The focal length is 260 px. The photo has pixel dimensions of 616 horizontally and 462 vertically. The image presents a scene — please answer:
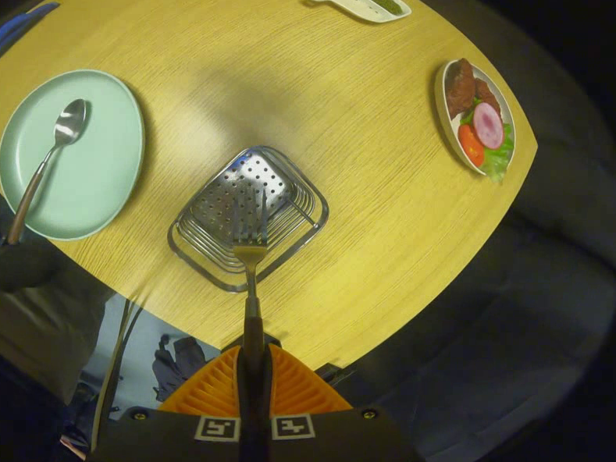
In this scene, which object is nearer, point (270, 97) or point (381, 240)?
point (270, 97)

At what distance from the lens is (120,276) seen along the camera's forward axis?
0.781 ft

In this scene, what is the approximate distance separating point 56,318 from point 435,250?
2.090 feet

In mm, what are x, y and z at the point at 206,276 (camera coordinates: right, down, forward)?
(-115, 60, 271)

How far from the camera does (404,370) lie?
474mm

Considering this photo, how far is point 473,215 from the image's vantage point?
35.4cm

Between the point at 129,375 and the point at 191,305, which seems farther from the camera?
the point at 129,375

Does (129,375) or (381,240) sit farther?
(129,375)

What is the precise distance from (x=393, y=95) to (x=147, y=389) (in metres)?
1.942

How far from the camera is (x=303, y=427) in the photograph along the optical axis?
0.186 feet

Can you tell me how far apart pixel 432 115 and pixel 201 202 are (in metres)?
0.312

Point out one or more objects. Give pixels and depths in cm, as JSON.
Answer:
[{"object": "spoon", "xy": [52, 154], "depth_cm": 15.9}, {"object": "fork", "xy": [248, 250], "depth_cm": 18.4}, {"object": "plate", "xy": [110, 169], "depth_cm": 19.3}, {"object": "holder", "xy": [297, 227], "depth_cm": 27.9}]

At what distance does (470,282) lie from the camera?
43.3 centimetres

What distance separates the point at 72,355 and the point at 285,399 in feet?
1.440

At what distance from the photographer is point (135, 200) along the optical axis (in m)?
0.220

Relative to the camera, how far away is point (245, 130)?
0.757 feet

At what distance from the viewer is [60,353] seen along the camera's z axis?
0.694 feet

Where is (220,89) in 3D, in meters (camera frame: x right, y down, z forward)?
(-0.077, -0.165, 0.208)
